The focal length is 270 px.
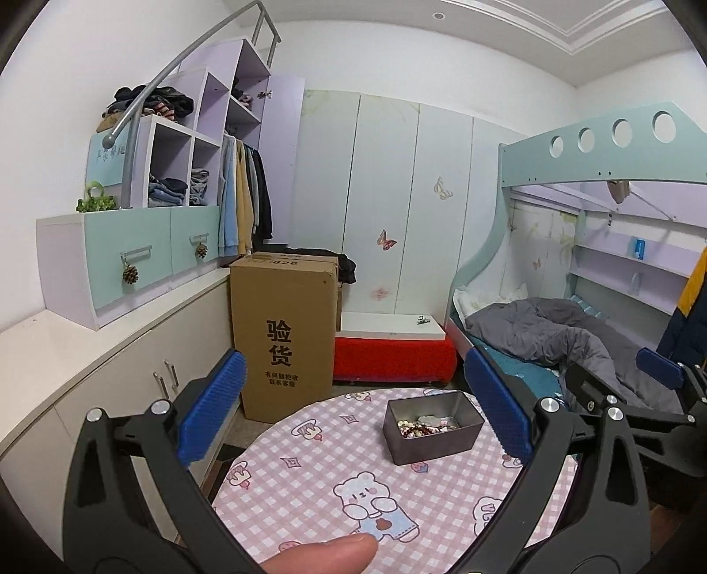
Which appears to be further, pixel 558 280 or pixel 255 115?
pixel 558 280

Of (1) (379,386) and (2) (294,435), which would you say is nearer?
(2) (294,435)

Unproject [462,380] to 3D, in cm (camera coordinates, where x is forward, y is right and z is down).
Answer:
(164.9, 72.6, 73.2)

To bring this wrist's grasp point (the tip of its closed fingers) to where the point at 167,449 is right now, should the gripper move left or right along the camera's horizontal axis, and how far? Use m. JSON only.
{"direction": "left", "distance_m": 0.049}

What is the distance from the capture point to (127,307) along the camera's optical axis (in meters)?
0.557

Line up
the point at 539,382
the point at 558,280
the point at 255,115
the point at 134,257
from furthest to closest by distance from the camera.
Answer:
the point at 558,280 > the point at 255,115 > the point at 539,382 > the point at 134,257

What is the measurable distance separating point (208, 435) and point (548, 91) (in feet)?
8.713

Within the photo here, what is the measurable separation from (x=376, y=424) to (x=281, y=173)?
145.2 cm

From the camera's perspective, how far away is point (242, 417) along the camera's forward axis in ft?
3.865

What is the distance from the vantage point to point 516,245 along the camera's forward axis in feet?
5.626

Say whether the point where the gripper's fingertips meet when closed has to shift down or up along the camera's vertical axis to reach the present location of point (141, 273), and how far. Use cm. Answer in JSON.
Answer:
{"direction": "up", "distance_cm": 3.3}

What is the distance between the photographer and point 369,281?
1.763 meters

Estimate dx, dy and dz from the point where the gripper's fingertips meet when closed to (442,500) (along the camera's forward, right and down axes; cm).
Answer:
(13.2, 12.0, 27.8)

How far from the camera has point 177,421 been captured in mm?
62

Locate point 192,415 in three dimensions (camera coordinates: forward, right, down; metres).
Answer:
(0.066, -0.051, 0.045)

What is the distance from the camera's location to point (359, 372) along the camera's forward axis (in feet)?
4.954

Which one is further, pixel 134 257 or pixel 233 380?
pixel 134 257

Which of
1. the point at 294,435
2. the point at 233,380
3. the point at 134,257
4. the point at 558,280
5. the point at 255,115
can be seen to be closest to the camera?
the point at 233,380

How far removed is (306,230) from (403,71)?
1.266 meters

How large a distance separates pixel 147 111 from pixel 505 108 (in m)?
2.099

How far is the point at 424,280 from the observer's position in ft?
5.804

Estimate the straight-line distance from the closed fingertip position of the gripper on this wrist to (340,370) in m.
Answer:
1.468

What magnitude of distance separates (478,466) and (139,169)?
1051 mm

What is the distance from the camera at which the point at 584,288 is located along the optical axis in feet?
5.327

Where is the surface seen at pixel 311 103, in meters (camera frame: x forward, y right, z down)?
(1.474, -0.278, -1.076)

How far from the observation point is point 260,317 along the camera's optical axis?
105.4 cm

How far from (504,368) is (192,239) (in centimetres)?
143.4
